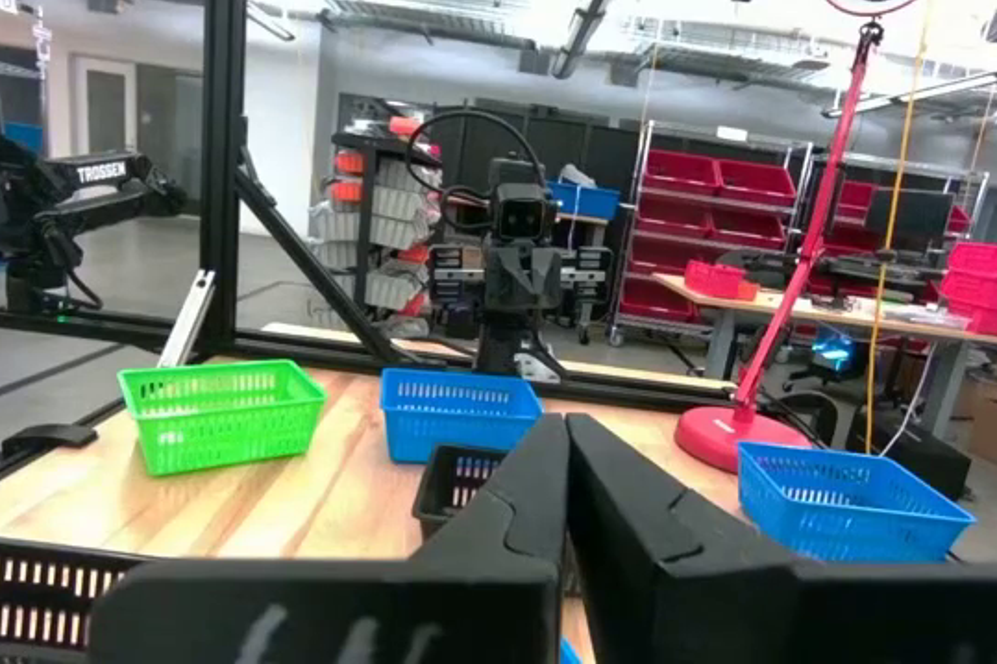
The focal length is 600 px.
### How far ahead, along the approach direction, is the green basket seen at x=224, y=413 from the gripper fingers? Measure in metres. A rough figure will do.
0.32

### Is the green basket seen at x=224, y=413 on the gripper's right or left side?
left

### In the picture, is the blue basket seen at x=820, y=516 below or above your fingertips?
Below.

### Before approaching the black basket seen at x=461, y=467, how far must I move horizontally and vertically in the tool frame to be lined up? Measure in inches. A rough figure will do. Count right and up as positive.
[-2, -8]

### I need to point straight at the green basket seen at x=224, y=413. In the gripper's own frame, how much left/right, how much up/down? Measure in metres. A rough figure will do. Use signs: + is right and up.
[-0.23, -0.17]

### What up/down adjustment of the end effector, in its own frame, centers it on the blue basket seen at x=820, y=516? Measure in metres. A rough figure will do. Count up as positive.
-0.23

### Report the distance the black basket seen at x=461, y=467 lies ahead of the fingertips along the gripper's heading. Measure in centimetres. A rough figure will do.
31

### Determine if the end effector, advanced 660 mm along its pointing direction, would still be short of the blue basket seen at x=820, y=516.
No.

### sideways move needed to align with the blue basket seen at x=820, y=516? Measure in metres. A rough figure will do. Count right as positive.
+0.23

